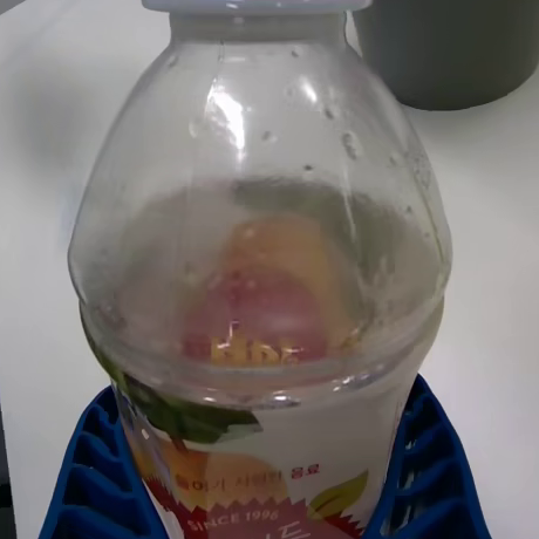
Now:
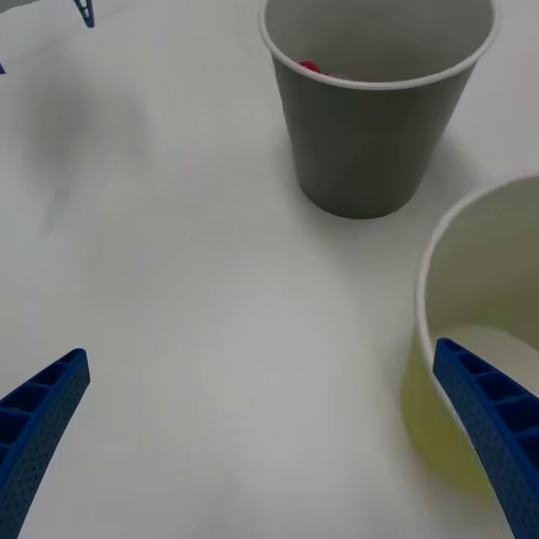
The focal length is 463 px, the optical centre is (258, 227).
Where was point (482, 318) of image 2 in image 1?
out of view
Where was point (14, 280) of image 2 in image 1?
[41, 323]
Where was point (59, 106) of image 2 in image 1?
[47, 110]
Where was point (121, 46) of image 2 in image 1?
[101, 27]
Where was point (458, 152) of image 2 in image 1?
out of view
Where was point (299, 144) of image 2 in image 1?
[377, 11]
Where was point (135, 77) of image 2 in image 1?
[127, 52]
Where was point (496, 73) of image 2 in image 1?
out of view
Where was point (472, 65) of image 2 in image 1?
out of view
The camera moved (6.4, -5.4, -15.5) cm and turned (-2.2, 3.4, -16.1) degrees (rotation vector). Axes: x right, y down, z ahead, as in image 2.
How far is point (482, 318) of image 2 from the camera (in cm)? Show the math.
Match in image 1: out of view, so can't triangulate
Depth ~ 45.2 cm
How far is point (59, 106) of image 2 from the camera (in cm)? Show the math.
Match in image 1: (47, 110)
Lens distortion: small
Corrected for the turn = (47, 110) rotated by (2.2, -3.4, 16.1) degrees = (56, 27)
Parallax in y = 27 - 106 = -79 px
Pixels from centre = 27 - 227 = -200 px
Depth = (focal length * move down - pixels from centre * move ahead) / parallax = (463 * (-5.4) - (-200) * (-15.5)) / (-79) = (-2500.2 - 3100) / (-79) = -5600.2 / (-79) = 70.9 cm
